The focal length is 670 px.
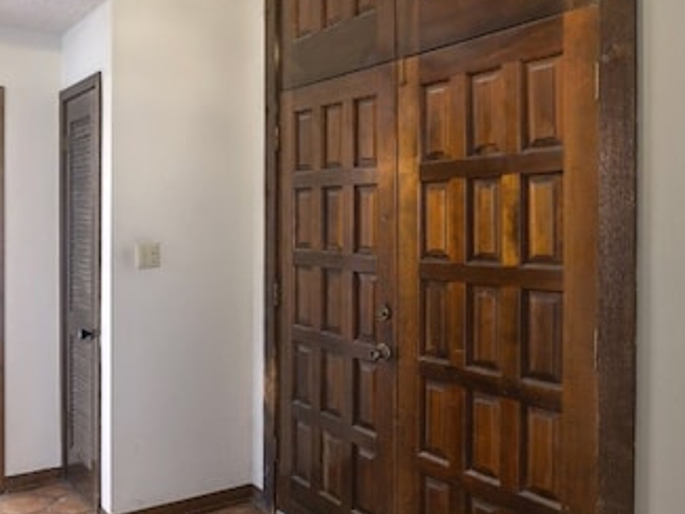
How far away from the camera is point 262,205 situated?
3.43 meters

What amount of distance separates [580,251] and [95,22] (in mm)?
2504

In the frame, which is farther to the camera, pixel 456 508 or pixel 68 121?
pixel 68 121

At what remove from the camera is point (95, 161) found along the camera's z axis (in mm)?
3204

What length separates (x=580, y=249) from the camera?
81.6 inches

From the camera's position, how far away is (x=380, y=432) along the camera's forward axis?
2.75 metres

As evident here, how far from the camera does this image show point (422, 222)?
99.9 inches

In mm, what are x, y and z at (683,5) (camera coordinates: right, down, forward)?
(838, -632, 1839)

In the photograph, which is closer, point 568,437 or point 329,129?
point 568,437

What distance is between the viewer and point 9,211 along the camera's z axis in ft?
11.4

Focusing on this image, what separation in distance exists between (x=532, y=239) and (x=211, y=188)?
173cm

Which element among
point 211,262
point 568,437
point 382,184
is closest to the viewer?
point 568,437

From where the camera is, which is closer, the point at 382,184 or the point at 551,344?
the point at 551,344

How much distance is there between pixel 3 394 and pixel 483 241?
2.69m

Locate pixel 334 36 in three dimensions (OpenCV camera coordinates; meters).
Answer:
(-0.05, -0.95, 2.91)

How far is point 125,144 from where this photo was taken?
308cm

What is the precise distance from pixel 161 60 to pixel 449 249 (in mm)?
1738

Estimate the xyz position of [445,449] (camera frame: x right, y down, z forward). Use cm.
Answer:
(35, 69, 249)

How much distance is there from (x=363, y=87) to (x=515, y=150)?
786mm

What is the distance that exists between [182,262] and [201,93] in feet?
2.82

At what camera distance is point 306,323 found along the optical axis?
3150 mm

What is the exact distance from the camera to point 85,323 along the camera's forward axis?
3.43m

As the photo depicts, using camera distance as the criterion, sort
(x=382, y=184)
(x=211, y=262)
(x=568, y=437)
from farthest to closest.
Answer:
1. (x=211, y=262)
2. (x=382, y=184)
3. (x=568, y=437)
